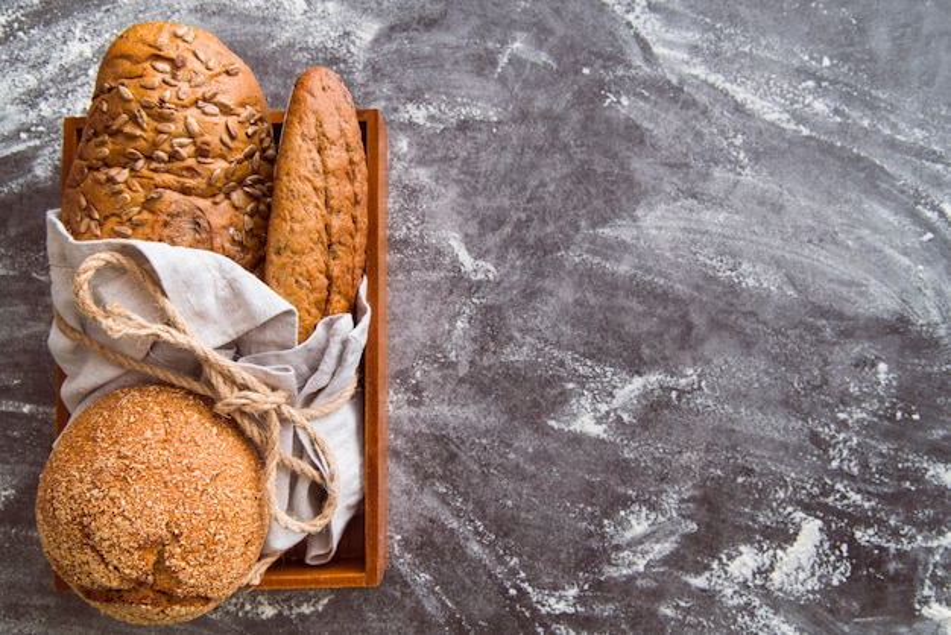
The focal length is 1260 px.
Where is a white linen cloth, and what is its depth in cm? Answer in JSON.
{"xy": [239, 341], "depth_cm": 74.3}
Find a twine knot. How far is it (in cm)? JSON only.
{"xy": [214, 386], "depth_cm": 70.8}
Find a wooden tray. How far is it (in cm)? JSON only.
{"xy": [372, 520], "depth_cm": 77.1}
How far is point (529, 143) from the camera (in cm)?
86.6
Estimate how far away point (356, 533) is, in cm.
80.4
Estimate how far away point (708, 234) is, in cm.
87.4
